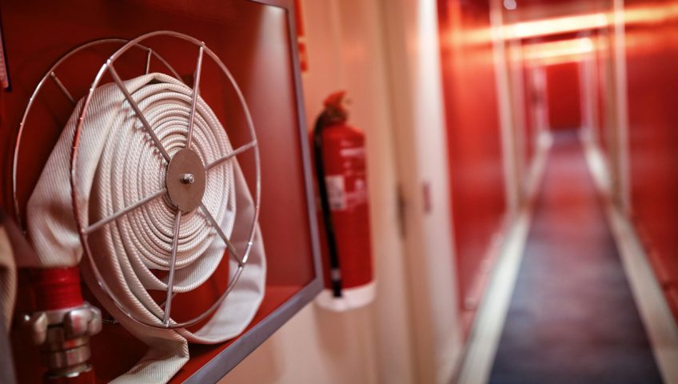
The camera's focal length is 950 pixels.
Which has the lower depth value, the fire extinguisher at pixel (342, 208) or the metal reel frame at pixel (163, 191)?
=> metal reel frame
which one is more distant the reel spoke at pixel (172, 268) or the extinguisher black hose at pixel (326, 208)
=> extinguisher black hose
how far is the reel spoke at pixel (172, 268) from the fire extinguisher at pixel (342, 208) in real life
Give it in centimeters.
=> 66
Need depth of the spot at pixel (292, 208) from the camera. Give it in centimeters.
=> 181
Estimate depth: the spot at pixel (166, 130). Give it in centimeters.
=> 147
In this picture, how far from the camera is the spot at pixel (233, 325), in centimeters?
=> 160
